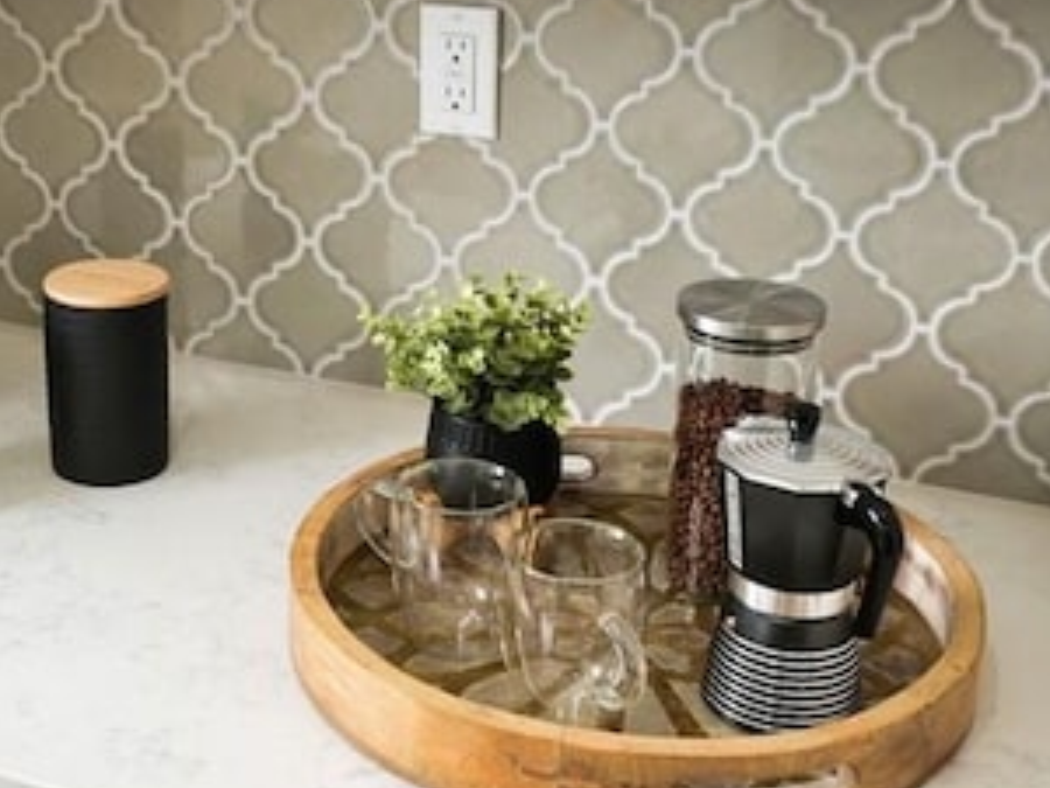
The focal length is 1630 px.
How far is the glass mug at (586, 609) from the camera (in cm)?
115.8
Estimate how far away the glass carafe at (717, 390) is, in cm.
129.7
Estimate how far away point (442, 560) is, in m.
1.233
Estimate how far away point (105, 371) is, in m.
1.468
